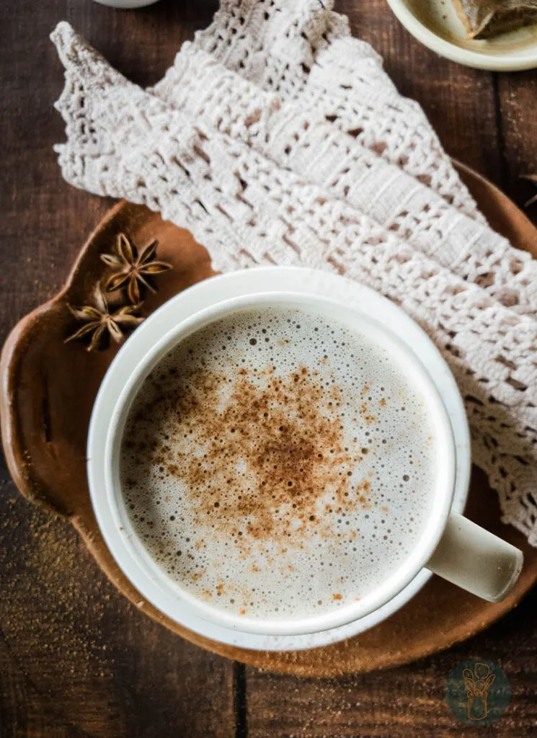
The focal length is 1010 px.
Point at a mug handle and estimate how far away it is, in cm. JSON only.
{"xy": [476, 559], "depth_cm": 25.5}
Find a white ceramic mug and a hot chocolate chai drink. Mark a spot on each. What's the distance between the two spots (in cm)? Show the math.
White ceramic mug: pixel (442, 527), depth ≈ 25.3 cm
Hot chocolate chai drink: pixel (278, 464), depth ≈ 26.9 cm
Offset in the image plane ≈ 4.3 cm
Depth offset = 26.9 - 25.3 = 1.6 cm
Distance = √(offset in the image plane² + depth offset²) = √(4.3² + 1.6²) = 4.6 cm
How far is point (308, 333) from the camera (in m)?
0.27
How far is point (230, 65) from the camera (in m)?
0.31
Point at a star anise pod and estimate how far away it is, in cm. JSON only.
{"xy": [103, 320], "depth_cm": 29.8}
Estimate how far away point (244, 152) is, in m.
0.29
